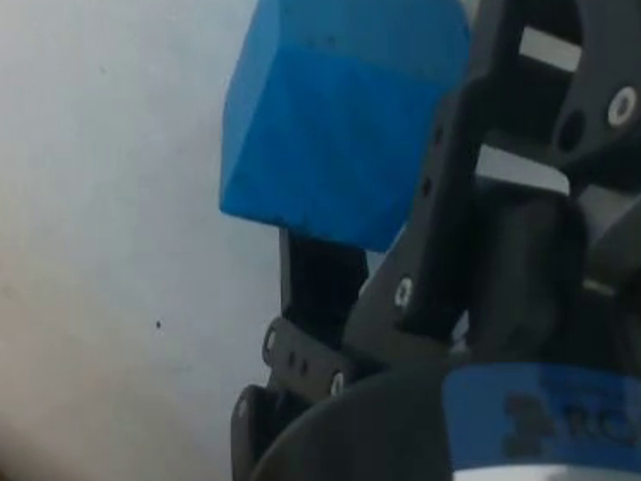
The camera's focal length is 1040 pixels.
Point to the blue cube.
[340, 99]
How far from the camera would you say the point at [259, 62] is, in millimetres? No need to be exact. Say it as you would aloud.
Two hundred thirty-eight millimetres.
